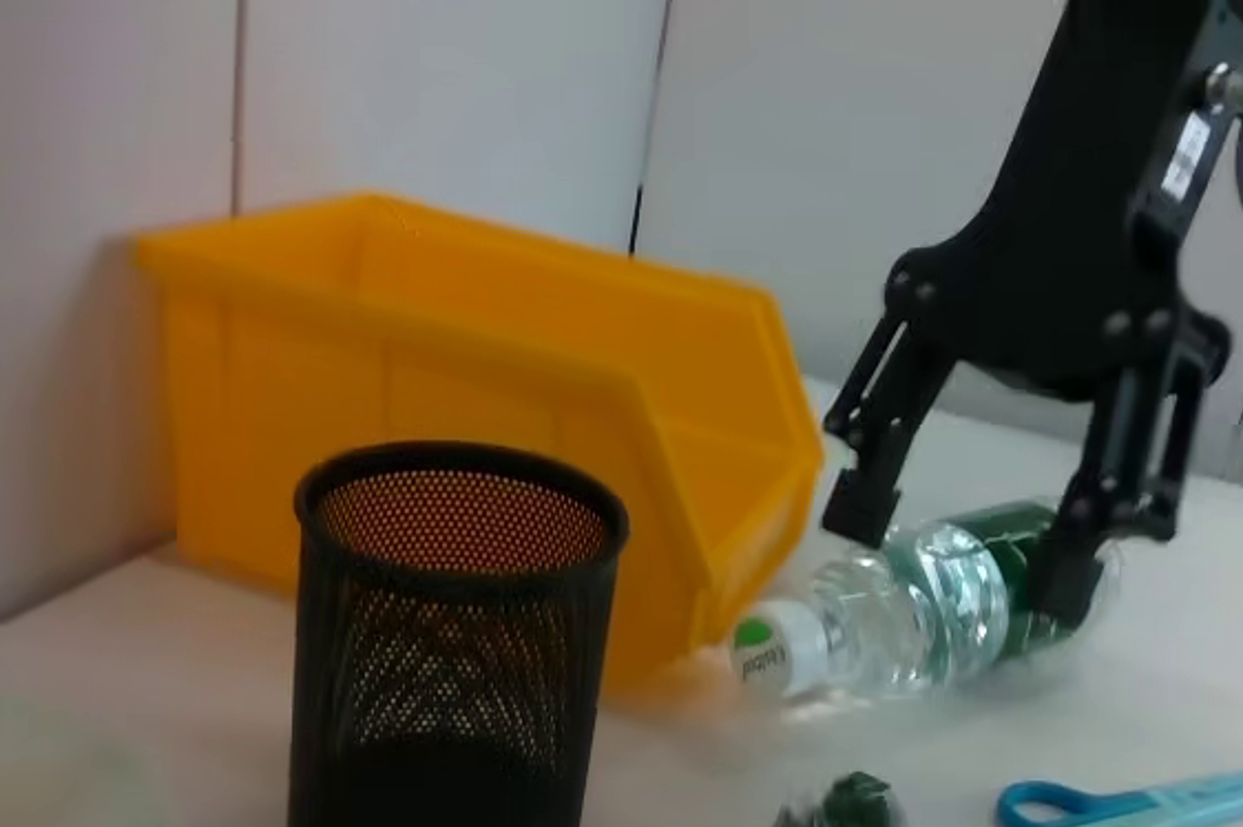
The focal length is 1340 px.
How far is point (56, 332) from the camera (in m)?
0.43
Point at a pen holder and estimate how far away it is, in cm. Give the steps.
Location: (454, 673)
Endpoints: (295, 683), (600, 690)
Span in pixels = √((600 − 295)² + (690 − 683)²) = 305 px
Actual span ≈ 7.6 cm
Distance from the camera = focal length × actual span / span in pixels = 1340 × 7.6 / 305 = 33.4 cm
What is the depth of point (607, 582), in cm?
33.1
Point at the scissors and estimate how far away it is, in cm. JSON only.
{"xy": [1140, 812], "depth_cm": 43.2}
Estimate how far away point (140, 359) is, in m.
0.48
